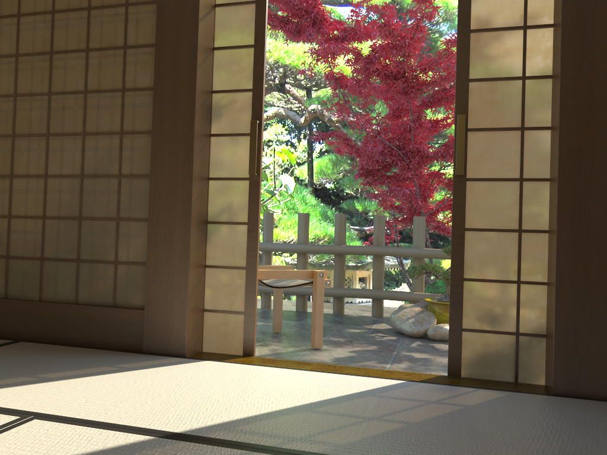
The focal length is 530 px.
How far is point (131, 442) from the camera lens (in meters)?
1.62

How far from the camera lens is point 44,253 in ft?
10.4

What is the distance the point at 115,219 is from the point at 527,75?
2.33 m

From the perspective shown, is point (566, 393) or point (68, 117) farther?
point (68, 117)

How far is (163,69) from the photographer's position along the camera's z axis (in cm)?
288

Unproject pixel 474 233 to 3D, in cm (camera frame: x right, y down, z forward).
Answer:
(85, 3, 261)

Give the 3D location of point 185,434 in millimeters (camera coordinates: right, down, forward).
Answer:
(-382, 669, 1698)

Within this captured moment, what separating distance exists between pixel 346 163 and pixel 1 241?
6.35 metres

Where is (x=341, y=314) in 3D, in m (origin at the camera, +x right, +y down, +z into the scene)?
(0.39, 0.89, 5.32)

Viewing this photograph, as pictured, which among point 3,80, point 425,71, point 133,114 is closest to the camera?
point 133,114

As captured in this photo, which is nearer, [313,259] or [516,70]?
[516,70]

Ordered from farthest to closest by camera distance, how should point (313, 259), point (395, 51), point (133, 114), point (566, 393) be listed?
point (313, 259) > point (395, 51) > point (133, 114) > point (566, 393)

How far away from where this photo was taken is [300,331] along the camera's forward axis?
4292 millimetres

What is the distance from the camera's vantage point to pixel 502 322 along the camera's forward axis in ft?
8.43

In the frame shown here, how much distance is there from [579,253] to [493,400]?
2.44 ft

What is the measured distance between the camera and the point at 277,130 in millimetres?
8938

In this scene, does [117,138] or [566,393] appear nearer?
[566,393]

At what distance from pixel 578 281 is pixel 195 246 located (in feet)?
6.17

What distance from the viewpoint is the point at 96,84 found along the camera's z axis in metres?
3.09

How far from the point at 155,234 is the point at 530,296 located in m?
1.95

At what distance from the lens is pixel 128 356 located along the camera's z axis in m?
2.74

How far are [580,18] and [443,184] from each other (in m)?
3.98

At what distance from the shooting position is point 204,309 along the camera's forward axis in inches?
117
